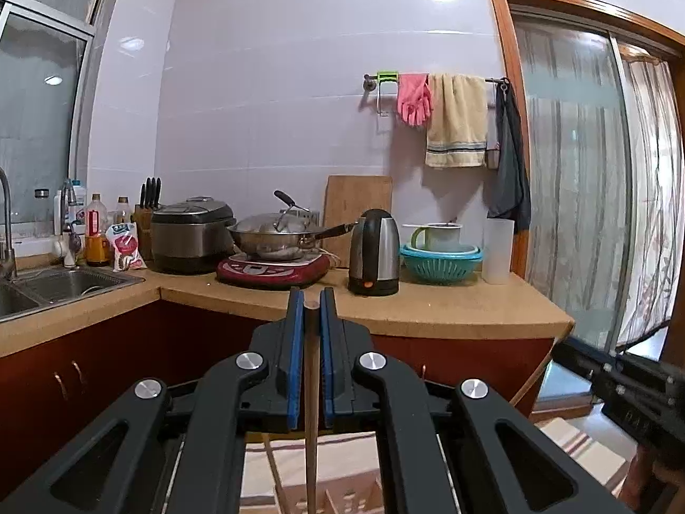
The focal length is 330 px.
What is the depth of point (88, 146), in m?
1.16
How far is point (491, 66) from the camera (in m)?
1.09
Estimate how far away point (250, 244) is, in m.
1.00
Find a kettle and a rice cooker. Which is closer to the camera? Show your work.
Kettle: at (375, 240), depth: about 84.9 cm
Rice cooker: at (190, 237), depth: about 101.8 cm
Depths: 84.9 < 101.8
Closer to the camera: kettle
